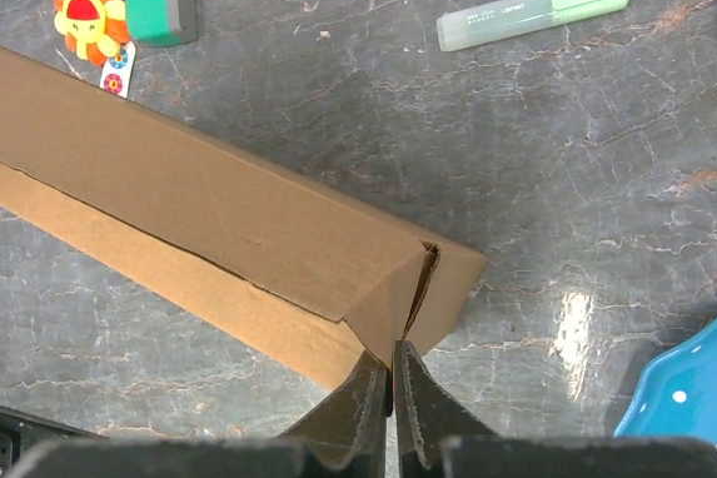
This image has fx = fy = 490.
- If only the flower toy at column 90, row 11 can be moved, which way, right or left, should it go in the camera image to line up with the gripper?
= right
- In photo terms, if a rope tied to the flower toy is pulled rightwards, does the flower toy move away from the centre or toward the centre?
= toward the centre
